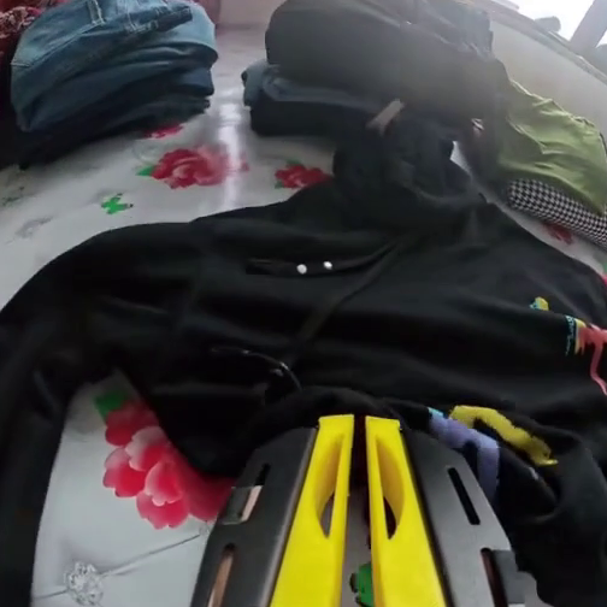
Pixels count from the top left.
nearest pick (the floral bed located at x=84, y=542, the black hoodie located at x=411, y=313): floral bed
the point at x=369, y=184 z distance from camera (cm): 40
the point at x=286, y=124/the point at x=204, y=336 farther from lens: point at x=286, y=124
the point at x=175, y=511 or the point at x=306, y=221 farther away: point at x=306, y=221
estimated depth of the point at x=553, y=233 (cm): 55
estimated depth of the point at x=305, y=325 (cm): 29
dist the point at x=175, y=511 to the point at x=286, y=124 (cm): 59
